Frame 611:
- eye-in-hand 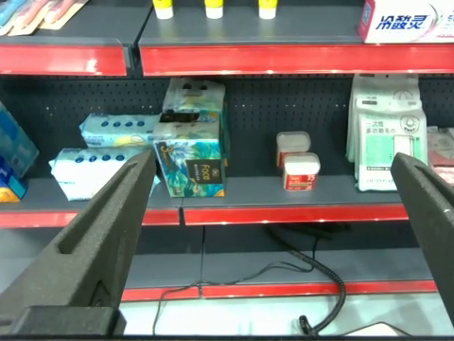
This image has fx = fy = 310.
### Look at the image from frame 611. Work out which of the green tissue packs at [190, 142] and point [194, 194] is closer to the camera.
the green tissue packs at [190, 142]

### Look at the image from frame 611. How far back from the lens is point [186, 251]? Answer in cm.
106.7 cm

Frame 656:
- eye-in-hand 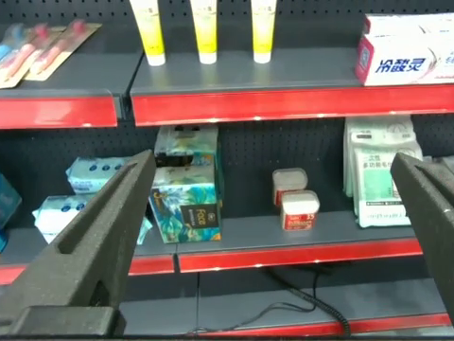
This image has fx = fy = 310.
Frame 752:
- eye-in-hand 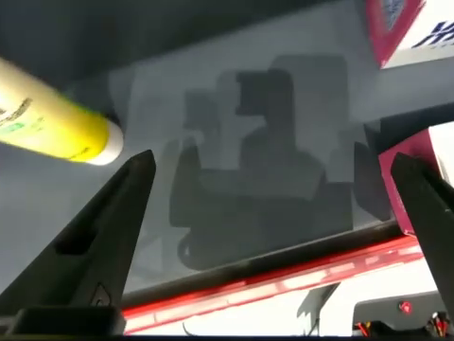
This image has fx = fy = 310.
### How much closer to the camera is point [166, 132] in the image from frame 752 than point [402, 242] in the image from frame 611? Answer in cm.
86.4 cm

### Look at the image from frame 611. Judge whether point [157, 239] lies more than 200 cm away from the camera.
no

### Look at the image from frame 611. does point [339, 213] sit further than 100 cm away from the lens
no

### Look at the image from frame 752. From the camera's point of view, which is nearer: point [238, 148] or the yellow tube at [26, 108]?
the yellow tube at [26, 108]

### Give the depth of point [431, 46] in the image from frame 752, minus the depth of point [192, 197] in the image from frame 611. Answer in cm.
-61.9 cm

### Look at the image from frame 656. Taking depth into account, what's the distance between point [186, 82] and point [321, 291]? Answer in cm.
84.6 cm

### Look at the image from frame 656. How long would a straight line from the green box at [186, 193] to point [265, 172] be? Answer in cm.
34.6 cm

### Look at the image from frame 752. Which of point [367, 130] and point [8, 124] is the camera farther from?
point [367, 130]

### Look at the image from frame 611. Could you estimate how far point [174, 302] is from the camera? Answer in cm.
106.5 cm

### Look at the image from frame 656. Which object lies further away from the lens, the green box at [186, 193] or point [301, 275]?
point [301, 275]

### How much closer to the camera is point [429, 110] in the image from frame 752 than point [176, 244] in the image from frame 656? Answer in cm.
55.6 cm

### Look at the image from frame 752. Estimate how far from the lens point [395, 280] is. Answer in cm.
78.3 cm

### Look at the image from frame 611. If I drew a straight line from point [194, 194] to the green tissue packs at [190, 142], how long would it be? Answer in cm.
16.9 cm

